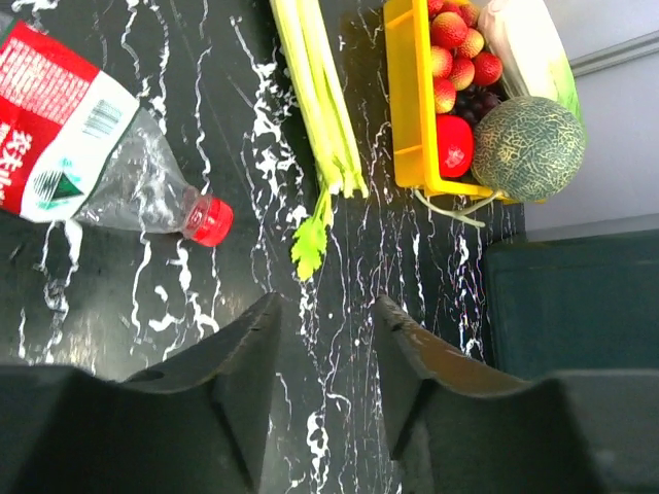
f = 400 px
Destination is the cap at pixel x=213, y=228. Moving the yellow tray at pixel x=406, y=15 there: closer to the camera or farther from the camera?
closer

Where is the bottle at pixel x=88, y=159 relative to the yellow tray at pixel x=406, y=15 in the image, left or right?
left

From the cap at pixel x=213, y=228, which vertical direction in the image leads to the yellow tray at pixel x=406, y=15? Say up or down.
up

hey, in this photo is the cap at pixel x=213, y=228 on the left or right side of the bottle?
right

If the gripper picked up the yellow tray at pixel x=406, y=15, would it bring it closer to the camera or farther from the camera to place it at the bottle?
closer

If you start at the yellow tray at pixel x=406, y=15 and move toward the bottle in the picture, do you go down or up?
down

